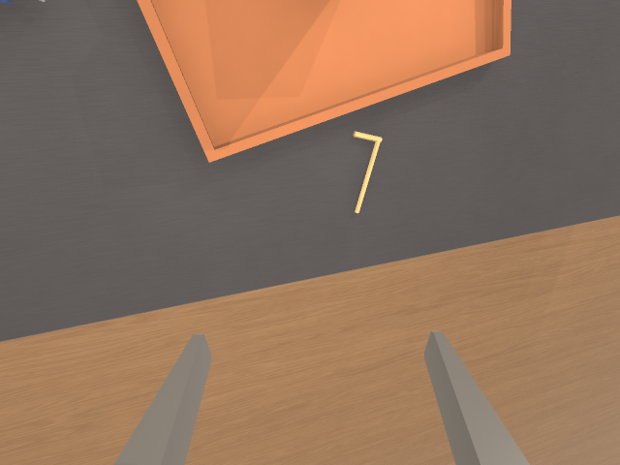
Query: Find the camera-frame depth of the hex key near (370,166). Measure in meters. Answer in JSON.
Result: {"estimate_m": 0.287}
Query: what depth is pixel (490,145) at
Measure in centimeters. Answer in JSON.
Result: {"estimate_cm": 31.9}
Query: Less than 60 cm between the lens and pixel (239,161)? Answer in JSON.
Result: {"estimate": true}
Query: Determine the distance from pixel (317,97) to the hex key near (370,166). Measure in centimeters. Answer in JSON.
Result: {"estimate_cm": 7.5}
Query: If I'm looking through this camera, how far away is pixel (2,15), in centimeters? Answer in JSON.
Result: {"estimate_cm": 18.7}
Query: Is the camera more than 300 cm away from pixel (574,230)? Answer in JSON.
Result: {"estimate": false}
